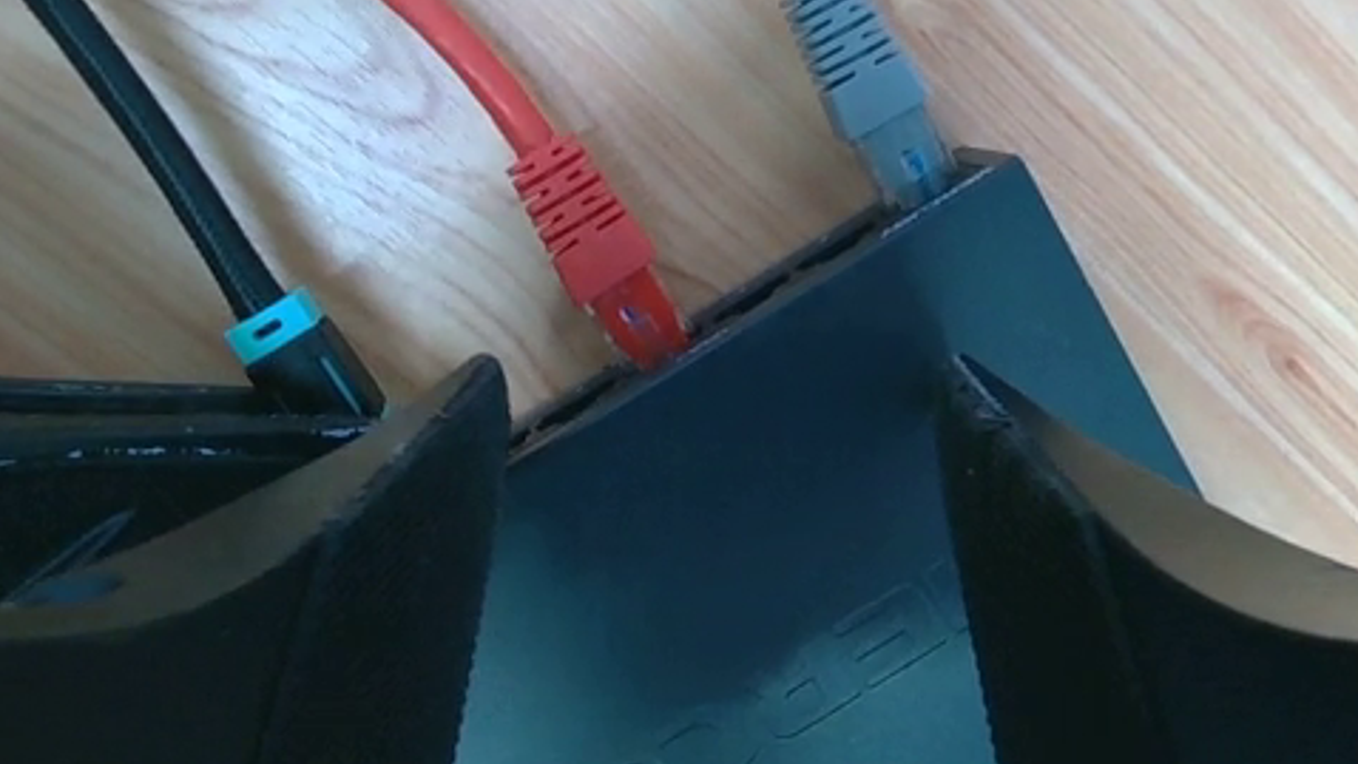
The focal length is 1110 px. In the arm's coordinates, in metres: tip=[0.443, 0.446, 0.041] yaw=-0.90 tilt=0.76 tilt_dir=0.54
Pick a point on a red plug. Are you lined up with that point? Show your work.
Red plug: at (600, 251)
Where the gripper would land if it went straight down: (720, 383)
Error right in the image: about -0.016 m
Error up in the image: about 0.017 m
Image right, in the arm's axes = (cos(yaw), sin(yaw)) = (cos(-0.90), sin(-0.90)) = (0.622, -0.783)
Image up, in the arm's axes = (-sin(yaw), cos(yaw)) = (0.783, 0.622)
Move = error right * image right + error up * image up = -0.016 * (0.622, -0.783) + 0.017 * (0.783, 0.622) = (0.003, 0.023) m
Target = tip + move = (0.443, 0.446) + (0.003, 0.023) = (0.446, 0.469) m
Distance to move = sqrt(0.003^2 + 0.023^2) = 0.023 m
Lined up (within 0.02 m)? 0.023 >= 0.02, so no
